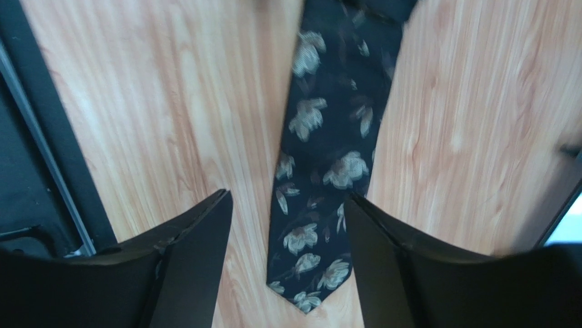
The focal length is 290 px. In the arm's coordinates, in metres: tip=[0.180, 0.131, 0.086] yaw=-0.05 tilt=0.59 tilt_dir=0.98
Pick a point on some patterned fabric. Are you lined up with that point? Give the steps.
Patterned fabric: at (350, 37)
Where the gripper would land: (254, 151)
Offset right in the image ≈ 0.070 m
Offset up in the image ≈ 0.077 m
Image right, in the arm's axes = (cos(yaw), sin(yaw)) = (cos(-0.05), sin(-0.05)) = (0.999, -0.050)
Image up, in the arm's axes = (-sin(yaw), cos(yaw)) = (0.050, 0.999)
Move = offset right × image right + offset up × image up = 0.070 × (0.999, -0.050) + 0.077 × (0.050, 0.999) = (0.074, 0.073) m
Goal = tip + move = (0.180, 0.131) + (0.074, 0.073) = (0.254, 0.204) m
Distance to move = √(0.074² + 0.073²) = 0.104 m
Lined up (within 0.02 m)? 0.104 ≥ 0.02, so no
